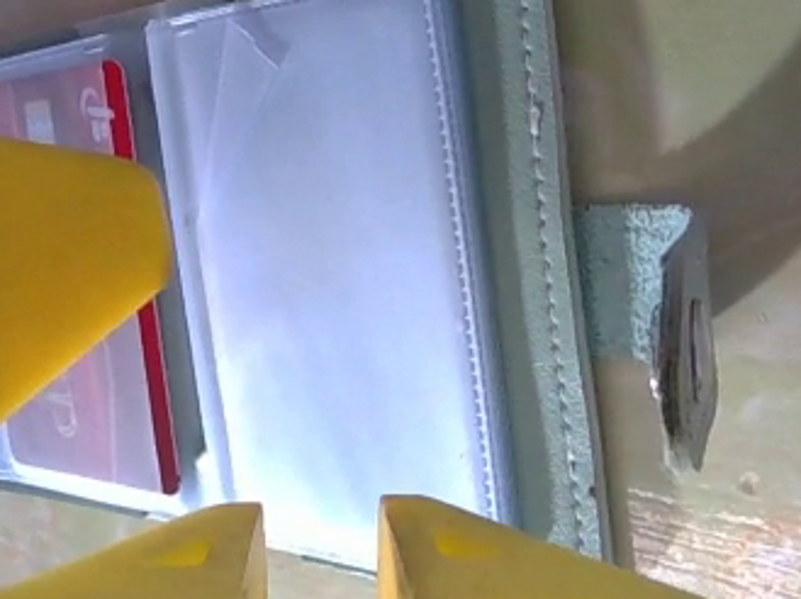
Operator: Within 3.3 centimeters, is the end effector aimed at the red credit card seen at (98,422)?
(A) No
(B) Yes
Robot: (A)
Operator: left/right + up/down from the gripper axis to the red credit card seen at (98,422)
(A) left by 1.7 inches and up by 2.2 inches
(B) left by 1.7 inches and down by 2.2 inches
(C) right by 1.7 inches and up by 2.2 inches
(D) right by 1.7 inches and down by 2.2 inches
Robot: (B)
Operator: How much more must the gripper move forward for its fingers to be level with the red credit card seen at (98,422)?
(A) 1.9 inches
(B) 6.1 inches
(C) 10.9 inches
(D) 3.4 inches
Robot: (D)
